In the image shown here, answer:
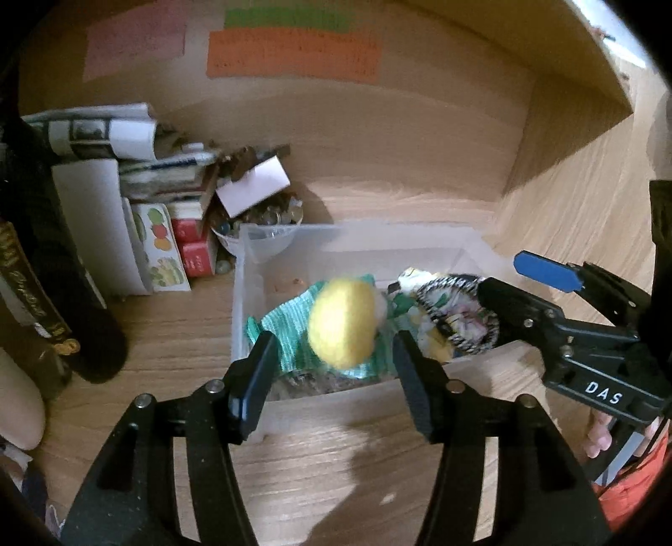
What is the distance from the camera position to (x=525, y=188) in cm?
37.2

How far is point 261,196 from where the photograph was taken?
0.251m

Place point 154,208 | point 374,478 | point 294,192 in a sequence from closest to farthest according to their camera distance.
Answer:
point 374,478 < point 154,208 < point 294,192

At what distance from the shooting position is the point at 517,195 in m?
0.394

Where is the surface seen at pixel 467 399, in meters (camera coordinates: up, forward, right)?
(-0.039, 0.067, 0.041)

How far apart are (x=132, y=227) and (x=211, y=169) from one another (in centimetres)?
9.7

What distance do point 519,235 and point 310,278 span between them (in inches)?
16.29

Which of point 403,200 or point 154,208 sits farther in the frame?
point 403,200

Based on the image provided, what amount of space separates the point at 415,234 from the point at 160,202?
257mm

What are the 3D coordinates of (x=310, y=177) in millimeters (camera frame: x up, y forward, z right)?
(127, 323, -33)

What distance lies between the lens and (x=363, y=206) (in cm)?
37.8

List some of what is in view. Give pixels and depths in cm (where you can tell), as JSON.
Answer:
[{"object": "clear plastic bin", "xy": [248, 294]}, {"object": "wooden shelf", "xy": [377, 462], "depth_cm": 14.8}]

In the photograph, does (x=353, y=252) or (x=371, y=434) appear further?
(x=353, y=252)

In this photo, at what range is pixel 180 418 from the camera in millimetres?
65

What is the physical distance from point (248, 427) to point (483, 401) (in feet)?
0.252

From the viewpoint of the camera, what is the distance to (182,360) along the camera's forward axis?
0.187 m

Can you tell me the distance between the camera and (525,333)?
0.140 meters

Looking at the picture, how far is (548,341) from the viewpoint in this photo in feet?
0.387
